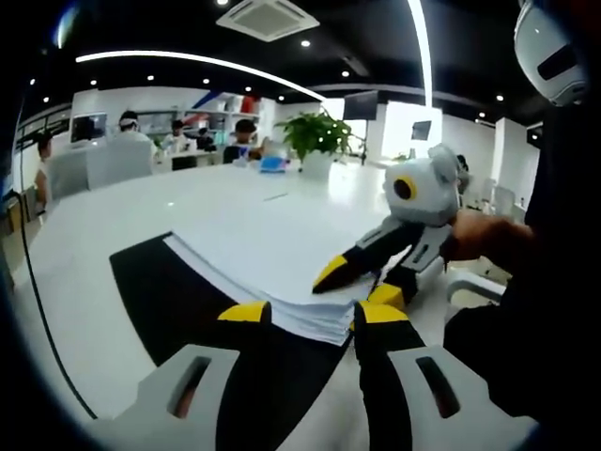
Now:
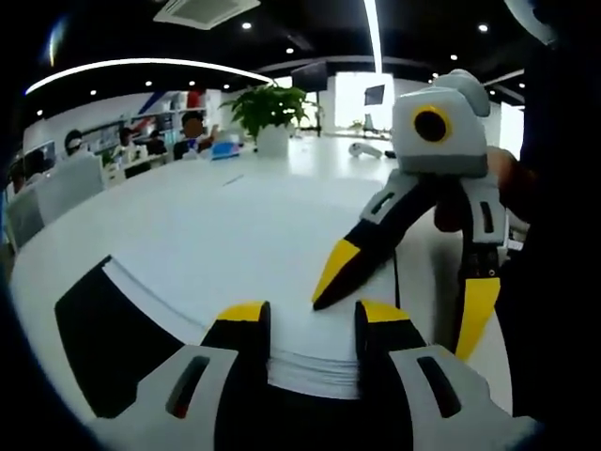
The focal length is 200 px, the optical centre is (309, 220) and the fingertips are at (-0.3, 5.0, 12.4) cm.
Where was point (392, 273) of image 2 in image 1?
[372, 282]
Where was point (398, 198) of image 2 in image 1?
[382, 235]
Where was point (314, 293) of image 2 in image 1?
[314, 283]
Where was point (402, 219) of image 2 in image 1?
[384, 248]
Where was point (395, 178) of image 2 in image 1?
[386, 221]
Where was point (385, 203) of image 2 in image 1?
[374, 236]
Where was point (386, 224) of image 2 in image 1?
[368, 250]
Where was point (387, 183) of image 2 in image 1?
[381, 223]
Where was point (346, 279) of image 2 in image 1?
[336, 278]
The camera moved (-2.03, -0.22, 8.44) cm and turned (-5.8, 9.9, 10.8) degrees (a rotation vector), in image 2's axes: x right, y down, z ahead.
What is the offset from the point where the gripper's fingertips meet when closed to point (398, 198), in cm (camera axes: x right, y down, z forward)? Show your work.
Match in image 1: (382, 235)
Lens distortion: small
With the camera's turn undone = (382, 235) rotated by (5.8, -9.9, -10.8) degrees = (345, 204)
Parallax in x = 345 − 398 = -53 px
Pixels from centre = 345 − 309 = 36 px
Depth = (focal length × move right − pixels from centre × move ahead) ÷ parallax = (200 × (-2.03) − 36 × 8.44) ÷ (-53) = (-406 − 303.84) ÷ (-53) = -709.84 ÷ (-53) = 13.4 cm
Right of the camera ≈ 6.5 cm
Down from the camera ≈ -1.6 cm
From the fingertips = (right, down, depth) − fingertips = (6.5, -1.6, 13.4) − (-0.3, 5.0, 12.4) = (6.8, -6.6, 1.0) cm
Between the fingers? no
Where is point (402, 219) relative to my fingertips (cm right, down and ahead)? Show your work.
Match in image 1: (384, 248)
Lens distortion: small
With the camera's turn undone = (384, 248) rotated by (5.8, -9.9, -10.8) degrees = (348, 216)
Parallax in x = 348 − 402 = -54 px
Pixels from centre = 348 − 309 = 39 px
Depth = (focal length × move right − pixels from centre × move ahead) ÷ parallax = (200 × (-2.03) − 39 × 8.44) ÷ (-54) = (-406 − 329.16) ÷ (-54) = -735.16 ÷ (-54) = 13.6 cm
Right of the camera ≈ 6.9 cm
Down from the camera ≈ -0.1 cm
From the fingertips = (right, down, depth) − fingertips = (6.9, -0.1, 13.6) − (-0.3, 5.0, 12.4) = (7.2, -5.1, 1.2) cm
Between the fingers? no
